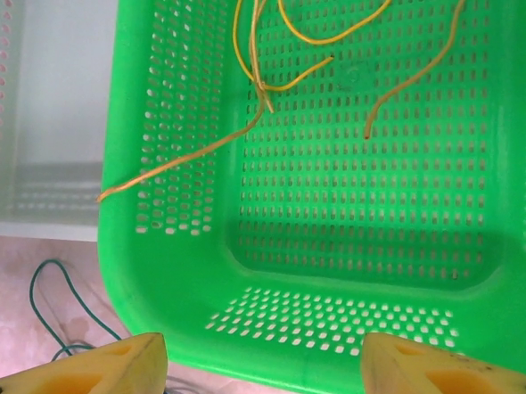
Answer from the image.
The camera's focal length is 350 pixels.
Q: If the goal is to get the white basket near (45, 51) nearer the photo's vertical midline, should I tap its right or left side?
A: left
Q: With the camera held level facing south, which way from centre lies the white basket near (45, 51), east or west?
A: east
